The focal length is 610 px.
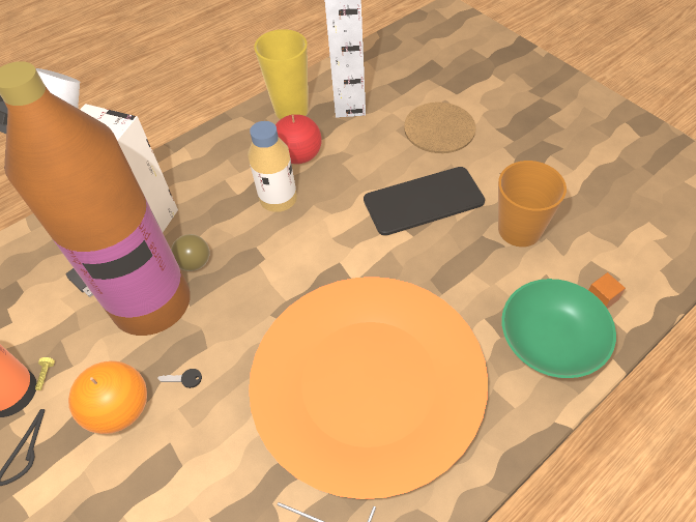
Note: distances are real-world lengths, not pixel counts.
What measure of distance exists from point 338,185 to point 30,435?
0.44 m

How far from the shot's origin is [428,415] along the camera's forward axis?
0.61 metres

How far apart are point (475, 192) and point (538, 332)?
0.680 ft

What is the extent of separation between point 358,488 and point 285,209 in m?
0.36

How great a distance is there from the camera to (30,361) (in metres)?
0.68

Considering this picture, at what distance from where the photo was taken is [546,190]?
27.97 inches

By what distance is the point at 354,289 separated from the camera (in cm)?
69.0

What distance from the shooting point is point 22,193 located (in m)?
0.51

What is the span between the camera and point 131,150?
2.201ft

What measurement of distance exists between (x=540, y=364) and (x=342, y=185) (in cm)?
33.8

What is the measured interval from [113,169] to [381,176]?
0.37 metres

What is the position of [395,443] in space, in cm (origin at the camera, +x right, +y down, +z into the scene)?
(4.6, 17.8, 59.6)

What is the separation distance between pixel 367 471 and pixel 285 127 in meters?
0.43

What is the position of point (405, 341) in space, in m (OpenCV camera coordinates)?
(0.062, 0.087, 0.660)

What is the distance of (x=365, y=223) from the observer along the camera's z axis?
0.76 m

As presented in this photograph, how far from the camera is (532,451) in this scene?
1.926 feet

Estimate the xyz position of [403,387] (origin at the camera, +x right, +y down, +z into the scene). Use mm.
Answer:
(57, 131, 629)

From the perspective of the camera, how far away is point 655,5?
2.10 meters
